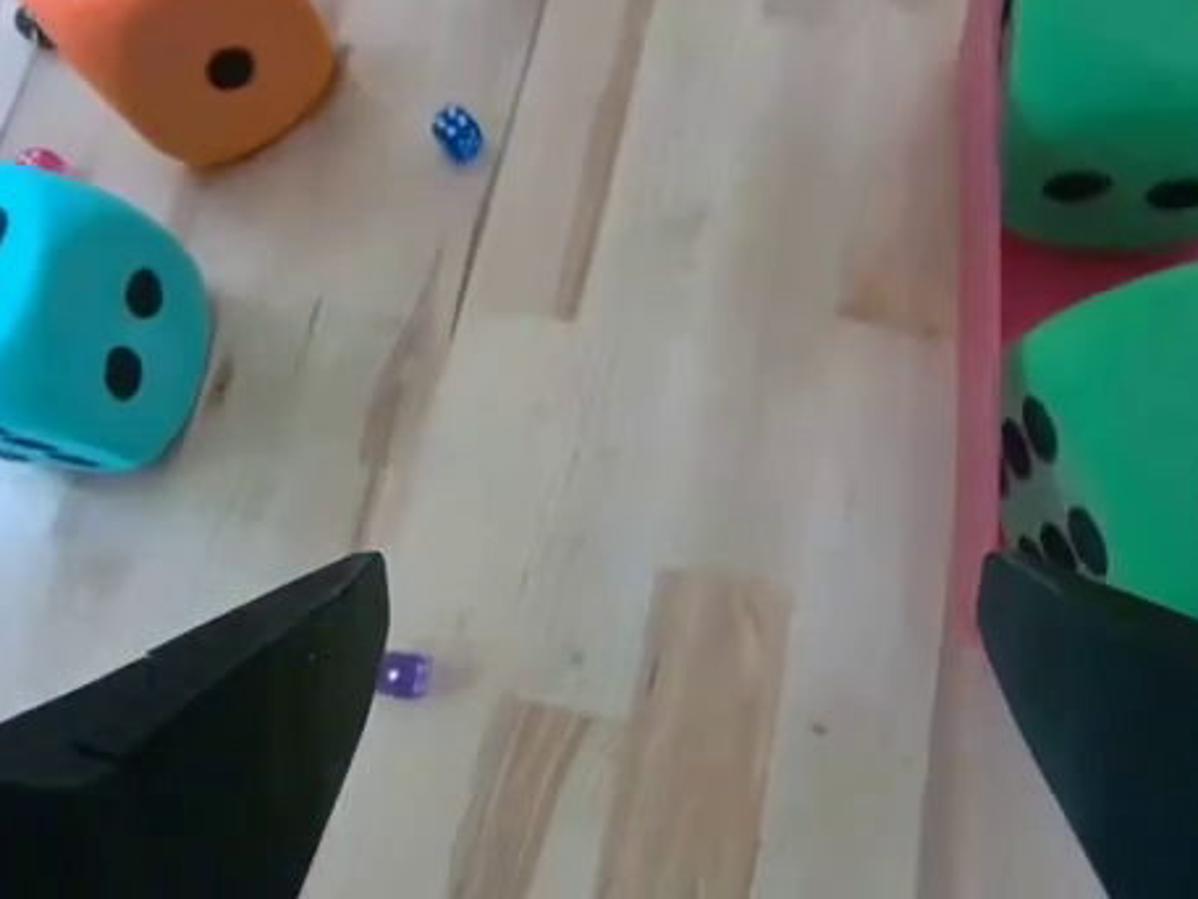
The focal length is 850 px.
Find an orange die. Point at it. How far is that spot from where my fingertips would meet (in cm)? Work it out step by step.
Where the fingertips would meet: pixel (688, 583), depth ~ 11.0 cm
Orange die: pixel (192, 35), depth ~ 28.6 cm
Forward = object depth - fingertip depth = 28.6 - 11.0 = 17.6 cm
Right of the fingertips ~ -15.2 cm
Down from the fingertips ~ -15.5 cm
Straight-line distance = sqrt(forward**2 + right**2 + down**2) = sqrt(17.6**2 + (-15.2)**2 + (-15.5)**2) = 27.9 cm
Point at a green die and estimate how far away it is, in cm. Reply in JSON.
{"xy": [1183, 51], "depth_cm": 20.8}
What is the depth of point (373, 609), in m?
0.103
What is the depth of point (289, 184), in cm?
33.4
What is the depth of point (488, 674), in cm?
26.6
